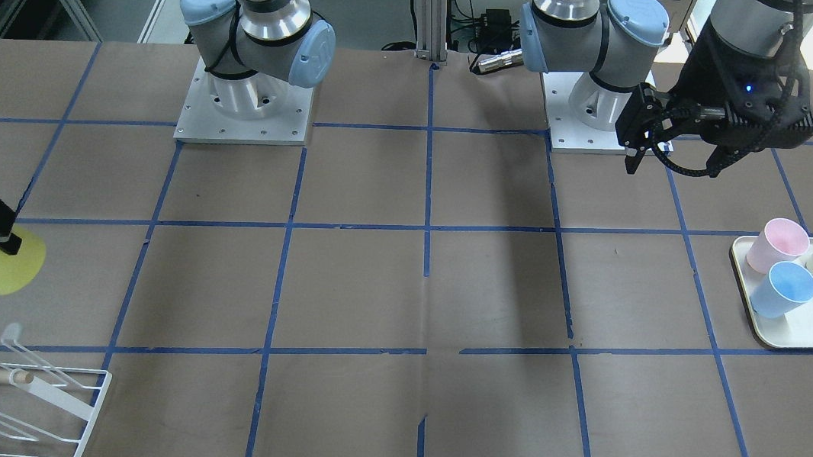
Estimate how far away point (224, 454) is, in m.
0.761
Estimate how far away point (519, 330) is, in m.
0.876
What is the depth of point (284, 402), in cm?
79.9
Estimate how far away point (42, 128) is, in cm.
104.2
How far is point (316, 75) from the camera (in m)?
0.934
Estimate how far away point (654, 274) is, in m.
0.943
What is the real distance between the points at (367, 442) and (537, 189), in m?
0.556
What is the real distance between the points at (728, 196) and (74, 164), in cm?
125.2
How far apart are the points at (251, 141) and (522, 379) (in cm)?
69.6
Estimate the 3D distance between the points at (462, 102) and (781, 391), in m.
0.807
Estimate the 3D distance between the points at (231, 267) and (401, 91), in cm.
51.7
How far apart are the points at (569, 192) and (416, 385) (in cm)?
47.7
